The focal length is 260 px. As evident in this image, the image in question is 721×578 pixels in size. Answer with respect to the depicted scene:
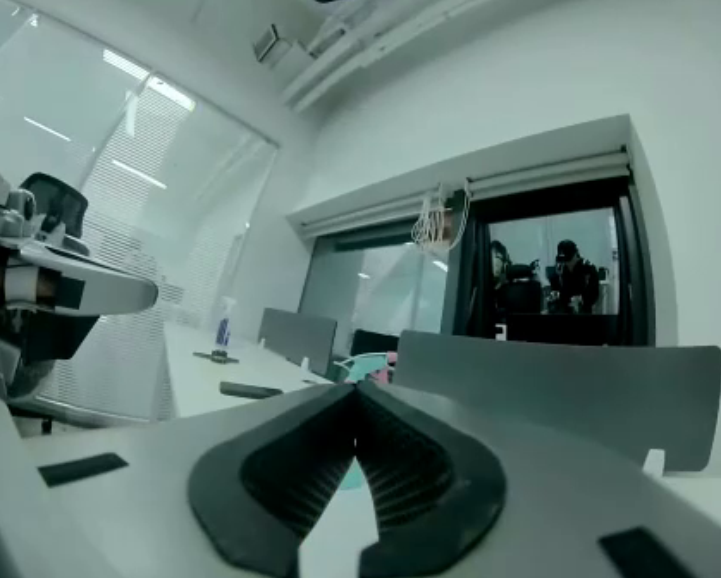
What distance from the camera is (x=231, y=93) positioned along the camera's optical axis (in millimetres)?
1559

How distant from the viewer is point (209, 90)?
144.2 cm

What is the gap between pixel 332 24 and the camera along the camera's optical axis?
1.329m

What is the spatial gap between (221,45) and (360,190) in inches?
70.52

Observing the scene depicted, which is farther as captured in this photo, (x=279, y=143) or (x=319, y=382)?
(x=279, y=143)

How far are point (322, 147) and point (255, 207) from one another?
75.0 cm

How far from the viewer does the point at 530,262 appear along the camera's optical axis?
1160mm

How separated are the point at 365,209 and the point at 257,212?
0.861m

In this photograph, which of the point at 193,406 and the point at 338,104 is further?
the point at 338,104

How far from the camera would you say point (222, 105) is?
1529mm

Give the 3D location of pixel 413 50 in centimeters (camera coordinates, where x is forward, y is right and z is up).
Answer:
(144.1, 40.5, 174.3)

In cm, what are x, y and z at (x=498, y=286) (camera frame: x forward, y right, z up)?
(125.7, 70.7, 0.2)

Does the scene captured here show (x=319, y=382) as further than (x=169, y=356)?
Yes

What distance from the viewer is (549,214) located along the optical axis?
108.6 cm

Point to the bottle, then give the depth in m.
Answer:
[358, 367], 0.374 m

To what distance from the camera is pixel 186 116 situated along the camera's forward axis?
137.9 centimetres

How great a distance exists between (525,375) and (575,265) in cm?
85.1

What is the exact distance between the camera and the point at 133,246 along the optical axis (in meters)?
1.284
